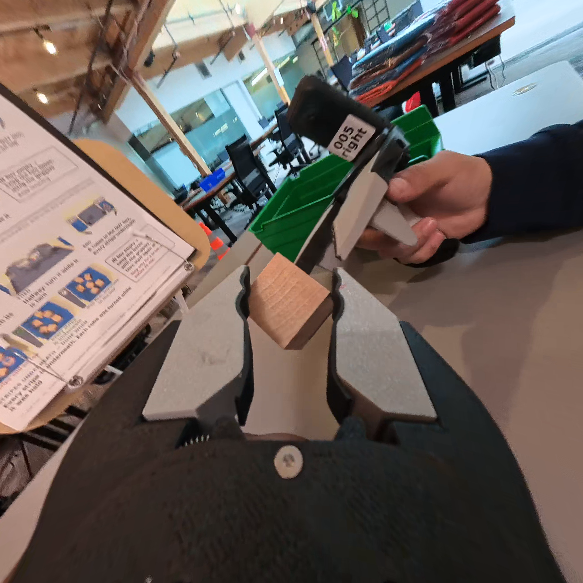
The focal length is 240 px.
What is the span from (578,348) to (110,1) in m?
5.453

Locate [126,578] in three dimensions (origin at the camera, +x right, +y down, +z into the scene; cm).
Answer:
(-2.5, 4.3, 3.7)

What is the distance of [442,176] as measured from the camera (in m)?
0.193

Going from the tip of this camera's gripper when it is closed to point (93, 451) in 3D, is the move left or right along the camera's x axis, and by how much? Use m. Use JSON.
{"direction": "left", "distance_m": 0.044}

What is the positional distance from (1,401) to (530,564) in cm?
40.4

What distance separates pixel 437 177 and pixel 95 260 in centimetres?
39.9

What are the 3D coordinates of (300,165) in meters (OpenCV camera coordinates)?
(0.146, -2.129, 4.137)

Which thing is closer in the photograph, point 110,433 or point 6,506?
point 110,433

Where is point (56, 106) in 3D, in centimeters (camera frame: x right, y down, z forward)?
(-460.7, -361.5, 478.5)

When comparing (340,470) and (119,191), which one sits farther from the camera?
(119,191)

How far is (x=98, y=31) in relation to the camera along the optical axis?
4.082 m

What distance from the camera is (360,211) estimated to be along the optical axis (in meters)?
0.147

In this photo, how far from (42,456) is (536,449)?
11.084 ft

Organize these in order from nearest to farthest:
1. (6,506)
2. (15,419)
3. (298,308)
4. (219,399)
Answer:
(219,399) → (298,308) → (15,419) → (6,506)

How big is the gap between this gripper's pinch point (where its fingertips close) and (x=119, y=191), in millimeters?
348

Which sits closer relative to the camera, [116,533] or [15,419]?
[116,533]

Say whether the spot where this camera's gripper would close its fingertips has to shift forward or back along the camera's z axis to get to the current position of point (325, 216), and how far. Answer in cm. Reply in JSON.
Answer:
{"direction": "forward", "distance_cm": 6.8}

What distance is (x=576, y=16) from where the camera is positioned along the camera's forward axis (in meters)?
2.583

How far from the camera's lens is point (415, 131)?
41.5 centimetres

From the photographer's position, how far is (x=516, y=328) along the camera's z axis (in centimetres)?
19.5

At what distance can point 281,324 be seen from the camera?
0.407 ft

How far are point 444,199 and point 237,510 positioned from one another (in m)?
0.249

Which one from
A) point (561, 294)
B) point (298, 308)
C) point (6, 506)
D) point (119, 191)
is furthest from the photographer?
point (6, 506)

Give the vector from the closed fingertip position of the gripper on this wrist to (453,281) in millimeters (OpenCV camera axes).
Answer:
(170, 4, 104)

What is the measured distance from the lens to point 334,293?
0.423ft

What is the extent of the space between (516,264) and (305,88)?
0.249 meters

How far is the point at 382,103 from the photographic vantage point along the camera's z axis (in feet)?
4.945
